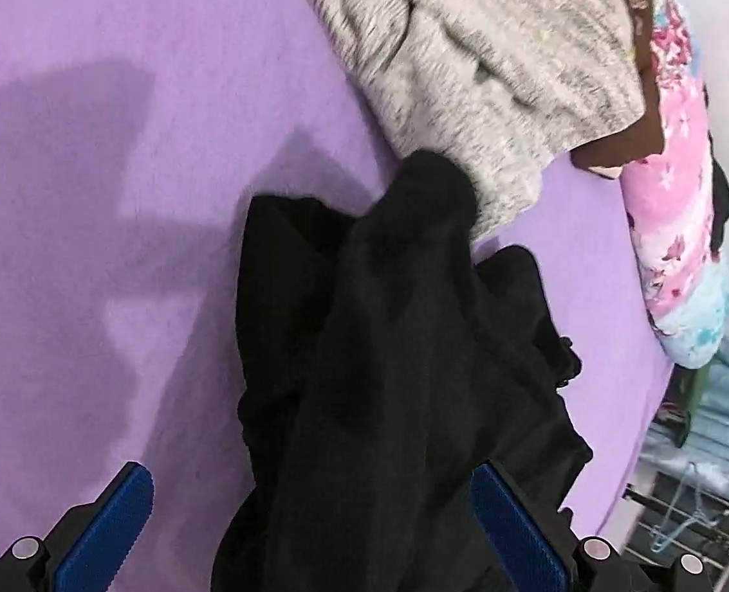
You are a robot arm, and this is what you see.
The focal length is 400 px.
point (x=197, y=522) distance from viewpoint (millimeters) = 193
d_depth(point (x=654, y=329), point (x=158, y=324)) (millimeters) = 729
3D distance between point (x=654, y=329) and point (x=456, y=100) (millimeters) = 1058
